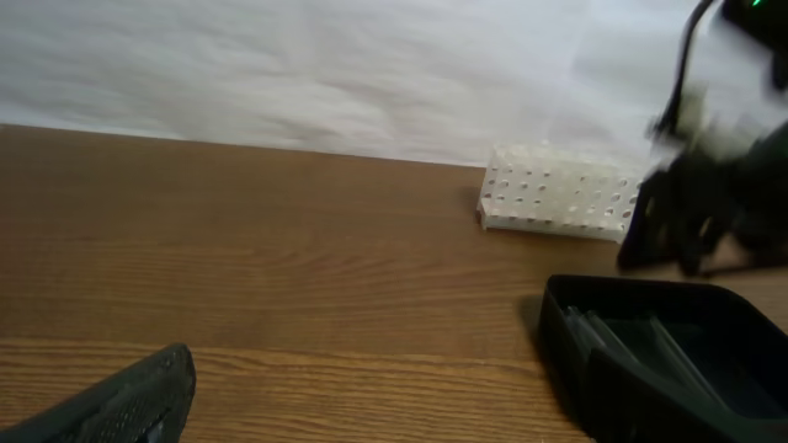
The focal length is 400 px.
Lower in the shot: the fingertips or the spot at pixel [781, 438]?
The spot at pixel [781, 438]
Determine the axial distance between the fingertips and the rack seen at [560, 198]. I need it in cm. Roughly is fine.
Roughly 37 cm
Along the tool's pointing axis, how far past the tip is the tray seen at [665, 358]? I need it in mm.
Roughly 183 mm
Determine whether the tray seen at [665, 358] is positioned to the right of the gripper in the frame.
Yes
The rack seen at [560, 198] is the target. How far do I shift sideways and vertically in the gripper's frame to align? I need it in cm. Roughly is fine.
Right 19 cm / down 11 cm
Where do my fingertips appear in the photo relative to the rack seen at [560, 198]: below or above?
Below
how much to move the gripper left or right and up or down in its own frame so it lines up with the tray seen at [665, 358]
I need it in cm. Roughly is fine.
Right 23 cm / down 18 cm
